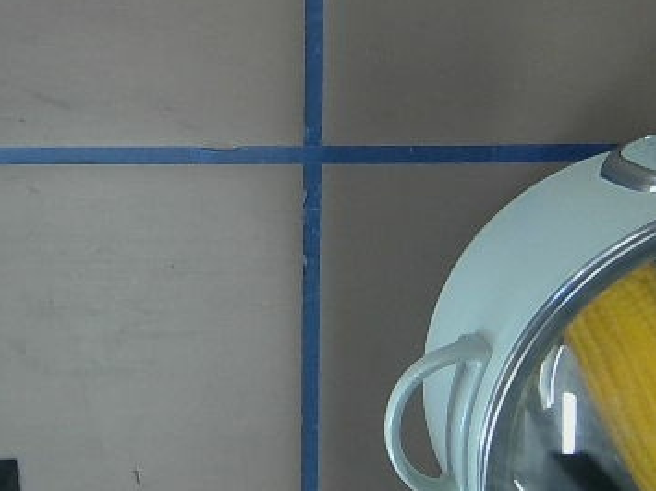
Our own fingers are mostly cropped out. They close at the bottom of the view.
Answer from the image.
For the next grasp on the corn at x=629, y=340, shift left or shift right? -> right
How far does the TCP still need to travel forward to reach the level of the corn? I need it in millimeters. Leave out the unit. -> 214
The lid is on the left or the right of the end effector? -> right
Report the depth value at the lid. I need it in millimeters. Leave out the unit. -> 379
